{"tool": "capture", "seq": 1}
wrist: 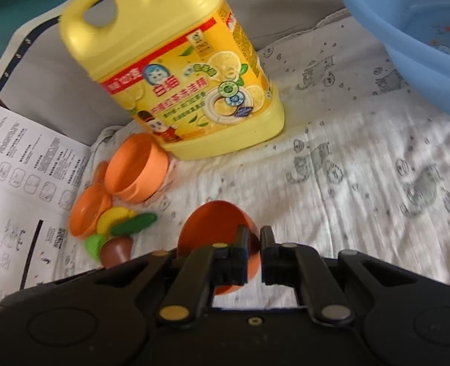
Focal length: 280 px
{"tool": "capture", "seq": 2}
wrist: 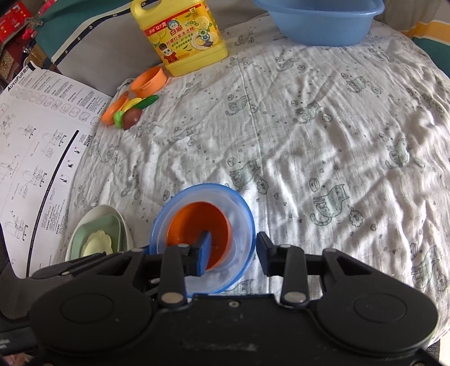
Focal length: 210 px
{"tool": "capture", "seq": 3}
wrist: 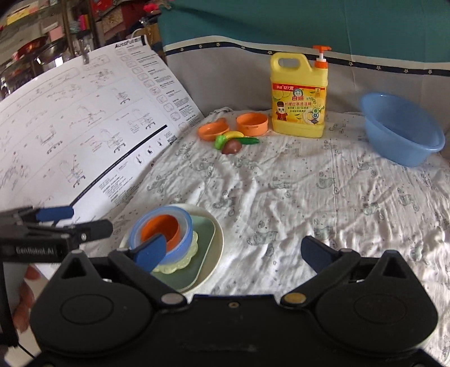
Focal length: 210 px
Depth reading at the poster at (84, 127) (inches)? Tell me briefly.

The estimated depth of the poster at (84, 127) from the camera is 18.1in.

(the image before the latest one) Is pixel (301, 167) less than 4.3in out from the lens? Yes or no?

no

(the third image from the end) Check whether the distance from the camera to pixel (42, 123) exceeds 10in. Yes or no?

yes

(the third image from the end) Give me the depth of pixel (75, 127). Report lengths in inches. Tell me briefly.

From where the picture was taken, pixel (75, 127) is about 21.8in away.

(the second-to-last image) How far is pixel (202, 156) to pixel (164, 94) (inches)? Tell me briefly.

Between pixel (202, 156) and pixel (164, 94), the distance is 9.1in.

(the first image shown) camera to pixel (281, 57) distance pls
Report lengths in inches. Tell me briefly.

The camera is separated from pixel (281, 57) by 11.9in.

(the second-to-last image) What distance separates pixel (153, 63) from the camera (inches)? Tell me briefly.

The distance between the lens and pixel (153, 63) is 21.3in.

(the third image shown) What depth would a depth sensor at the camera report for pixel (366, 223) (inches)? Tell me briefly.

Pixel (366, 223) appears at a camera distance of 12.4in.

